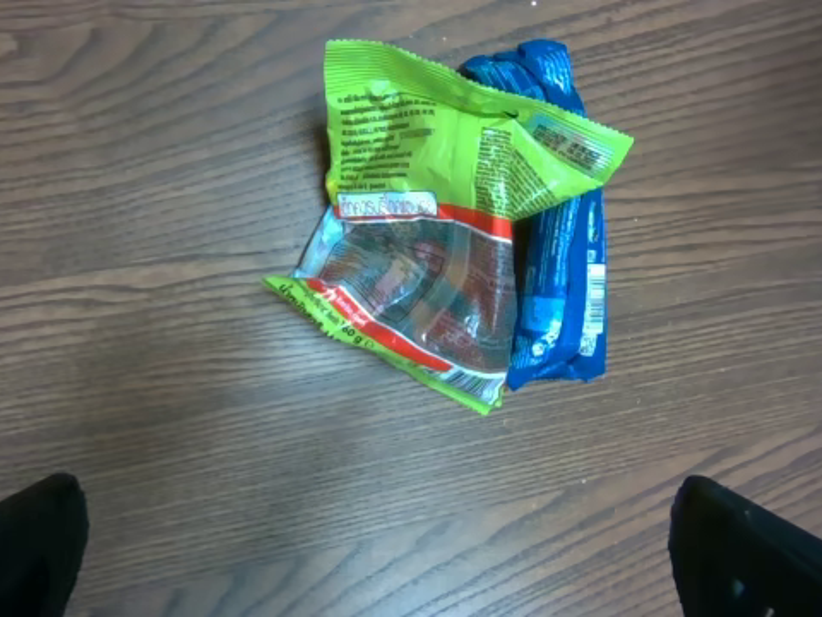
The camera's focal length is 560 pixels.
1. vertical gripper-frame offset to the green snack packet @ (461, 155)? Reply in plain English.
Moving 2.6 cm up aligns it.
2. Would you need to slide right to line up with the green snack packet @ (461, 155)? (yes/no)
yes
3. tcp to the green snack packet @ (461, 155) along the approach axis, how far
Reply in plain English.
About 18.1 cm.
